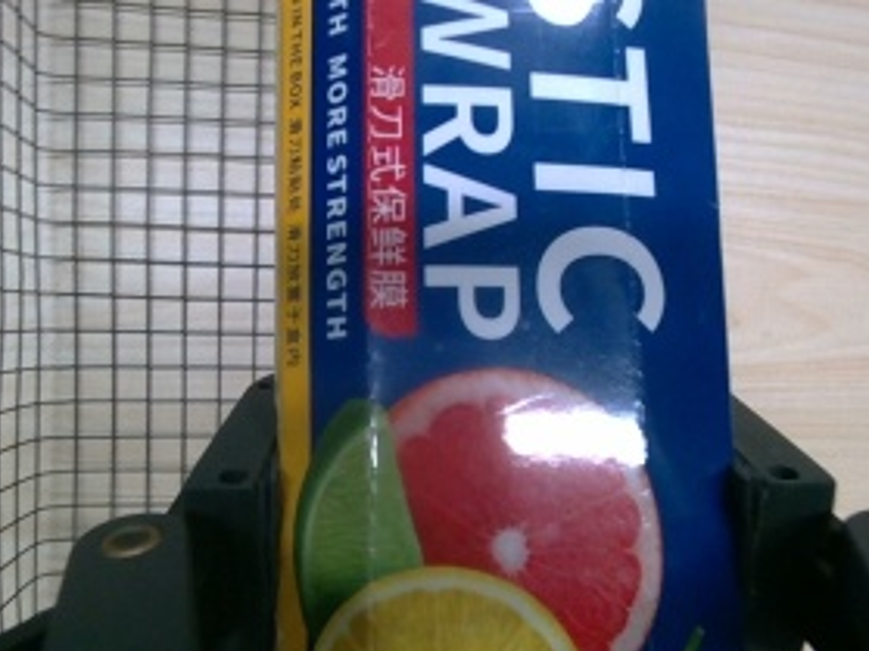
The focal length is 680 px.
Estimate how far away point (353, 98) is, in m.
0.08
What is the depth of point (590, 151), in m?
0.08
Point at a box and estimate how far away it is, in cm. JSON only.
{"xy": [509, 608], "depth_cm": 7.2}
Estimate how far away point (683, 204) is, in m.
0.08
